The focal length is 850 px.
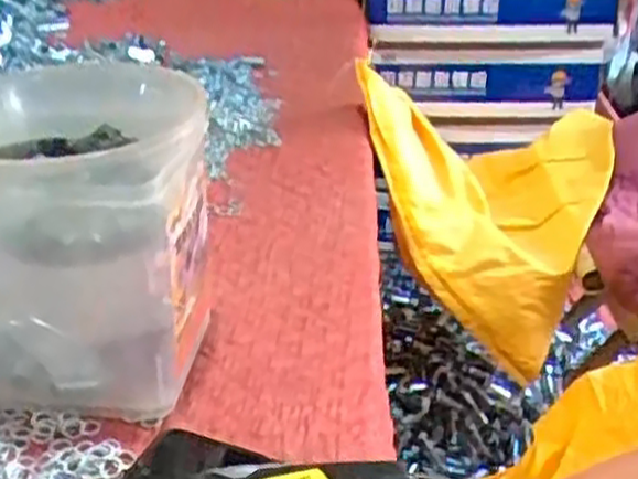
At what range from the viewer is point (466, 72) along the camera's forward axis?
1493mm

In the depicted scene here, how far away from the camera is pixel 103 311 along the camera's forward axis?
2.062ft

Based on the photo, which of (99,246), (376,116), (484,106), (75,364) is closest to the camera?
(99,246)

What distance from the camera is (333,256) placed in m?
0.732

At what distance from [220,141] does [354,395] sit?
435mm

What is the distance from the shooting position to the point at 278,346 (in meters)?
0.620

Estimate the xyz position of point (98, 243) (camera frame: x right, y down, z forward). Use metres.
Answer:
(-0.133, 0.002, 0.511)

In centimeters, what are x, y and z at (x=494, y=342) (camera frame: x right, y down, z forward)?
(19.9, 11.7, 97.2)

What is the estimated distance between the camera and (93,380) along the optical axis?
56.5 centimetres

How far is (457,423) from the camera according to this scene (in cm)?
108.6

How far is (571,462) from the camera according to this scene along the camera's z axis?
0.860 m

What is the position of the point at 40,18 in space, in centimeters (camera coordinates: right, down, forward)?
(-44.4, -35.2, 135.3)

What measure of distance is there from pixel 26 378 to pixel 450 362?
69.4 centimetres

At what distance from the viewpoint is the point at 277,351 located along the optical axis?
2.012 ft

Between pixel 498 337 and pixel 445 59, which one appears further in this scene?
pixel 445 59

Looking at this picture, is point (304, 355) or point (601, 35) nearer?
point (304, 355)

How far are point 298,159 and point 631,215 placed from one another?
1.400 feet

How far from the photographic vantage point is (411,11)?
4.628 ft

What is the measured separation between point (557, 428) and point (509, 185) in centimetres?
41.7

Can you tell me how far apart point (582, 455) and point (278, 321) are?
1.284ft

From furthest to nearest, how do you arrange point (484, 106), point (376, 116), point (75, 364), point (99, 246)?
point (484, 106)
point (376, 116)
point (75, 364)
point (99, 246)

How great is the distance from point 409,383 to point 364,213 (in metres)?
0.382

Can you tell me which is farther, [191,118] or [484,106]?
[484,106]
